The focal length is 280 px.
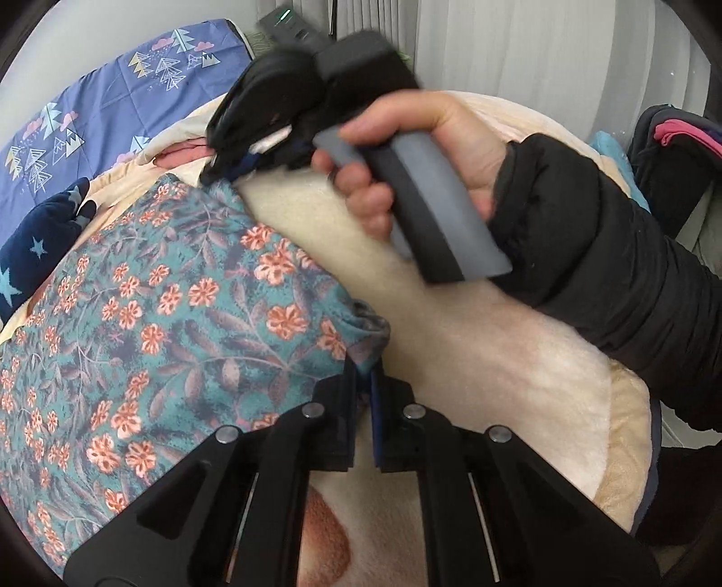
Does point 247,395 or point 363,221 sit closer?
point 247,395

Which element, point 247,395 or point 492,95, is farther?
point 492,95

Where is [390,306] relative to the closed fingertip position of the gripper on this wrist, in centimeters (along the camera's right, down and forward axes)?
(1.4, -2.3, 1.3)

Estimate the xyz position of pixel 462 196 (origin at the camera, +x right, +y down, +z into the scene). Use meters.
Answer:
(0.046, -0.041, 0.118)

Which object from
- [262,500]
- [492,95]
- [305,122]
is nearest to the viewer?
[262,500]

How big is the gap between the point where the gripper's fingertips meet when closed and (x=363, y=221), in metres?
0.070

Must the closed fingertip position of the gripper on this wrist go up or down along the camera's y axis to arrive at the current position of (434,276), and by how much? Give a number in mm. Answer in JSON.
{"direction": "up", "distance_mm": 39}

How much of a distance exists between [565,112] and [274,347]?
3.273ft

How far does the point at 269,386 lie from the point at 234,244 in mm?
88

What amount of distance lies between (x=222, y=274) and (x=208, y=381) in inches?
2.40

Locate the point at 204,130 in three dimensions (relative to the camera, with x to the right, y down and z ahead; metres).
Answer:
(-0.180, -0.174, 0.237)

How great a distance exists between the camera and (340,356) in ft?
0.383

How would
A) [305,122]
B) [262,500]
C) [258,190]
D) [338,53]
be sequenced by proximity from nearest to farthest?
1. [262,500]
2. [338,53]
3. [305,122]
4. [258,190]

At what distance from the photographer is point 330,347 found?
118mm

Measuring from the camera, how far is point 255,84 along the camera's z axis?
4.12 inches

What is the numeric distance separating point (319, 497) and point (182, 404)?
0.075 m

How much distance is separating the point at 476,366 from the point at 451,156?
0.105 meters

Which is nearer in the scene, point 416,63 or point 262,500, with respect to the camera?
point 262,500

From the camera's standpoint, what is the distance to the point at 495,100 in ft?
1.262

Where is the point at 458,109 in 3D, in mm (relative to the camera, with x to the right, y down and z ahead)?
(49, -90, 115)

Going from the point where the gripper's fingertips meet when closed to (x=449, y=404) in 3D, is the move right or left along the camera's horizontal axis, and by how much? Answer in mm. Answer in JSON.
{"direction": "right", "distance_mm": 39}

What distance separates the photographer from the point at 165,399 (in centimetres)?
10.0

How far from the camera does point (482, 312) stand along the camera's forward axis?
0.140 metres

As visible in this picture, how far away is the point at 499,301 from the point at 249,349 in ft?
0.440

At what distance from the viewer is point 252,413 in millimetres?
102

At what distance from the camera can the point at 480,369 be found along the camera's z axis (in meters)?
0.121

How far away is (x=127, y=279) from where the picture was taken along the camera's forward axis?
14.7 cm
